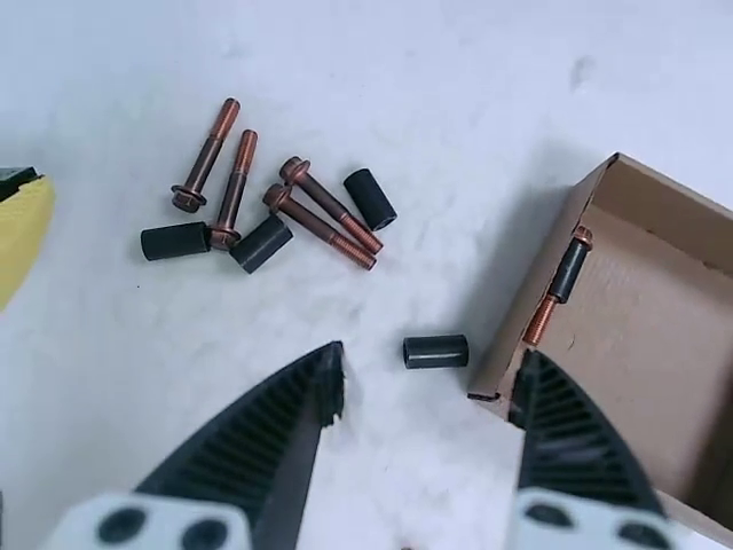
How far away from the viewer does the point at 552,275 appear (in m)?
0.264

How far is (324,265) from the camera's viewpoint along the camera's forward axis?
0.302 meters

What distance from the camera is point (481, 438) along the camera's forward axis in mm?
289

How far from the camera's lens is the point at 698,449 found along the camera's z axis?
0.294 meters

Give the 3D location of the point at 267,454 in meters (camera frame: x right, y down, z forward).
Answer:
(-0.020, 0.032, 0.093)

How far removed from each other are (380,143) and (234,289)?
125 millimetres

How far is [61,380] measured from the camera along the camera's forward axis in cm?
28.1

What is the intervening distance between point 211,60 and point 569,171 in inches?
9.20

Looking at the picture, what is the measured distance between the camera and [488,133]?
0.325m

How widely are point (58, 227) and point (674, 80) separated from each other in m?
0.393

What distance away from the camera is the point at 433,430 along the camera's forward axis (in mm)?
288

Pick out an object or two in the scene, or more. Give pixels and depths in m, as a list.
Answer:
- separate sleeve (434, 351): 0.281 m
- cardboard box (641, 344): 0.303 m

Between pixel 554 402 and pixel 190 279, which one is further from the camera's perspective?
pixel 190 279

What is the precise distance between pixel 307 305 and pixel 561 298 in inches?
5.66

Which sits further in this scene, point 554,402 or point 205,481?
point 554,402

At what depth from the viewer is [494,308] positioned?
0.304 metres

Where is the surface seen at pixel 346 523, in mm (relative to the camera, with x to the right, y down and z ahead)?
(-16, 132, 277)

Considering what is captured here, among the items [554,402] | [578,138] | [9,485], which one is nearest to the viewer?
[554,402]
